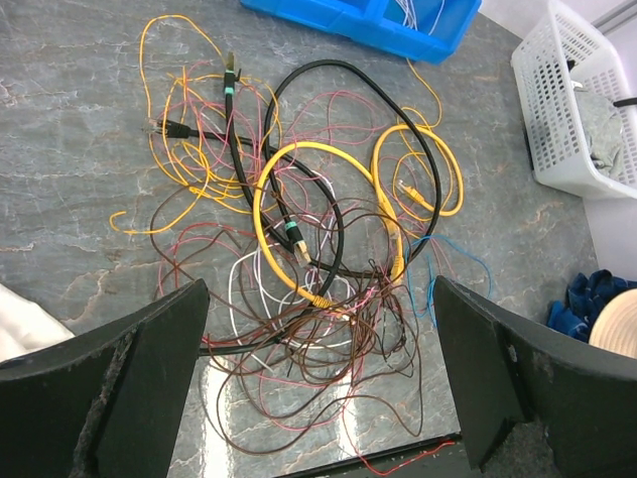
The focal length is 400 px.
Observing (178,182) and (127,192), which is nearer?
(127,192)

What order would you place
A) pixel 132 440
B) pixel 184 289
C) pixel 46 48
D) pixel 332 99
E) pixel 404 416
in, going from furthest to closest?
pixel 332 99 > pixel 404 416 > pixel 46 48 > pixel 184 289 > pixel 132 440

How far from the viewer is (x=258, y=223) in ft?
1.193

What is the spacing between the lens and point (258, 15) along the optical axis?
451 mm

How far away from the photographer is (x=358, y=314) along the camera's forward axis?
0.355 m

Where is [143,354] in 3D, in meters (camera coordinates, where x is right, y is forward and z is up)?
(-0.044, 0.098, -0.029)

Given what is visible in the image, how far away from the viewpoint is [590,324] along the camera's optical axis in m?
0.584

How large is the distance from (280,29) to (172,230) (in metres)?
0.281

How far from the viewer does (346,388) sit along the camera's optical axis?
0.389m

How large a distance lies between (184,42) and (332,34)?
20.1cm

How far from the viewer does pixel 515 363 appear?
86 millimetres

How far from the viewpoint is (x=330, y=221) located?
16.80 inches

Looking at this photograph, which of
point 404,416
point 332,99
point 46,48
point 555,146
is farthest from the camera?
point 555,146

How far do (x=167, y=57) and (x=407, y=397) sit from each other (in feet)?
1.393

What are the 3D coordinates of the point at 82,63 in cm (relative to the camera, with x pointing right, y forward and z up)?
(-20.1, 33.6, 15.0)

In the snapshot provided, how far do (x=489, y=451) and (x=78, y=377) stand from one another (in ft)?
0.318

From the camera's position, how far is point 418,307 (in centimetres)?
46.7

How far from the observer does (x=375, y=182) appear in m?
0.465

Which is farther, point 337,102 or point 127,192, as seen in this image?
point 337,102

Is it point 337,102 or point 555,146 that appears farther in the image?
point 555,146

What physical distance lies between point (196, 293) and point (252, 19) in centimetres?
40.9

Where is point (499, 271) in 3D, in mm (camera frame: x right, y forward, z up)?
(263, 568, -48)

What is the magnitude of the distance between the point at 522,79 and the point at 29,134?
76.0cm
